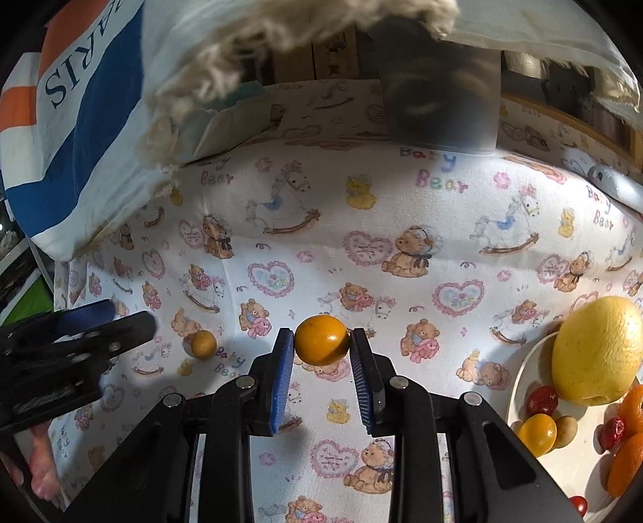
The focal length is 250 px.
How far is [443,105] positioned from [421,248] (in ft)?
0.274

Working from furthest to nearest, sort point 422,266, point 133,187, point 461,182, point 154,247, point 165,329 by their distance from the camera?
point 165,329, point 154,247, point 422,266, point 461,182, point 133,187

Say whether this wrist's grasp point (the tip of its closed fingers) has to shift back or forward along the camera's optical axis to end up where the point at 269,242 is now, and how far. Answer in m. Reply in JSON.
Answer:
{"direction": "forward", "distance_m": 0.029}

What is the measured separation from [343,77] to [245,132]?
0.131m

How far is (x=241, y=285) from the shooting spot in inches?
7.39

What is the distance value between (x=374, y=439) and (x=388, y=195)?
0.473 feet

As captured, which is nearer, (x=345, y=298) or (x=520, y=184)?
(x=520, y=184)

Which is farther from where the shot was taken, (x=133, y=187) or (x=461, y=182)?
(x=461, y=182)

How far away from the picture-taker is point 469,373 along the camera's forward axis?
0.496 feet

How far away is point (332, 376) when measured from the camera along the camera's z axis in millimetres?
170

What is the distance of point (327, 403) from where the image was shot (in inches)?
5.98

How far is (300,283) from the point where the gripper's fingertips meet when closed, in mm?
55

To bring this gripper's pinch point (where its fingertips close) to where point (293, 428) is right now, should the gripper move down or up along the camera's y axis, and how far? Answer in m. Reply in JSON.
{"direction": "down", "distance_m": 0.066}

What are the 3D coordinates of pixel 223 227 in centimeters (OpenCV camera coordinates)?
(-6.7, -3.0, 15.8)

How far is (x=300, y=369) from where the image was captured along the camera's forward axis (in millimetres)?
177

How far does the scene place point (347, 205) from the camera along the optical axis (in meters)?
0.128

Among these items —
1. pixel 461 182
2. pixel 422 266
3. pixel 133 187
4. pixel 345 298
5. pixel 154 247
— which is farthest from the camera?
pixel 154 247

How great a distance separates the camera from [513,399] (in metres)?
0.106

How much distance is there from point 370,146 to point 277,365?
113mm

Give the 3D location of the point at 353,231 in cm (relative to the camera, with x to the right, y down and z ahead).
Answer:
(1.8, -2.2, 13.7)

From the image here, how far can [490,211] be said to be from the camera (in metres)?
0.107

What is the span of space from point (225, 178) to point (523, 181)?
176mm

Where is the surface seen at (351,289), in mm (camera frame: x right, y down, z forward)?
(20, 12, 166)

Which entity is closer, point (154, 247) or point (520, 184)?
point (520, 184)

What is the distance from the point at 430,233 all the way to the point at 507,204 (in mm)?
50

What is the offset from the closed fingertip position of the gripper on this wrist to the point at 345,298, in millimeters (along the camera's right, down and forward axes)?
(15, -17, 42)

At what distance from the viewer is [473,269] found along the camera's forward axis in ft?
0.433
